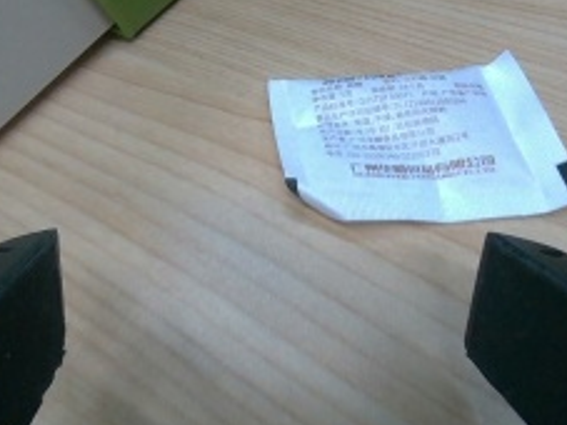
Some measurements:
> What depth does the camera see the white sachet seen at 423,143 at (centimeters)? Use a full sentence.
The z-distance from the camera to the white sachet seen at 423,143 is 13.9 cm.
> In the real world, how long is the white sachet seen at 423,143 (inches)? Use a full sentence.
End to end, the white sachet seen at 423,143 spans about 2.8 in.
